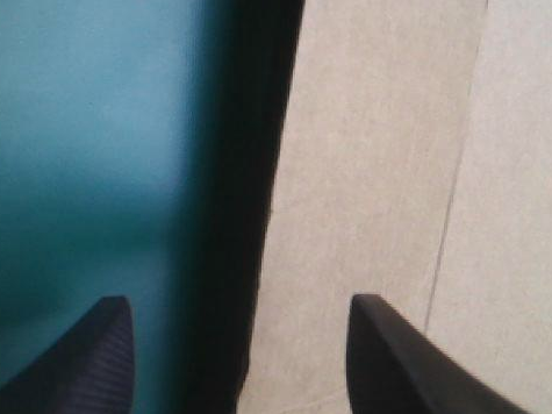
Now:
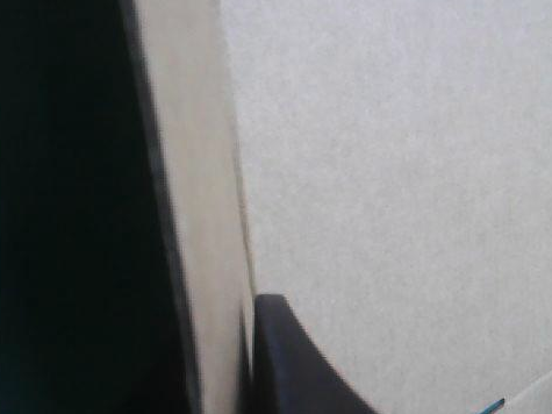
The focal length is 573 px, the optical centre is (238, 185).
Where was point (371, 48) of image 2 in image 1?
[528, 119]
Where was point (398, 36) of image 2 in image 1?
[546, 116]
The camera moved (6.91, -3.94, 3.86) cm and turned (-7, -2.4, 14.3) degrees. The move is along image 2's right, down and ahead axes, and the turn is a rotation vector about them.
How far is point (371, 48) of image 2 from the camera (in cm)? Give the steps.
In image 1: (528, 119)
Lens distortion: small
With the camera's turn undone = (528, 119) rotated by (7, 2.4, -14.3) degrees = (532, -32)
Disparity in x = 532 − 371 = 161 px
Pixels from centre = 532 − 238 = 294 px
Depth = (focal length × move right − pixels from centre × move ahead) / disparity = (573 × 6.91 − 294 × 3.86) / 161 = (3959.43 − 1134.84) / 161 = 2824.59 / 161 = 17.5 cm
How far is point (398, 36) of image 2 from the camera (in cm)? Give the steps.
In image 1: (546, 116)
Lens distortion: small
With the camera's turn undone = (546, 116) rotated by (7, 2.4, -14.3) degrees = (550, -40)
Disparity in x = 550 − 398 = 152 px
Pixels from centre = 550 − 238 = 312 px
Depth = (focal length × move right − pixels from centre × move ahead) / disparity = (573 × 6.91 − 312 × 3.86) / 152 = (3959.43 − 1204.32) / 152 = 2755.11 / 152 = 18.1 cm
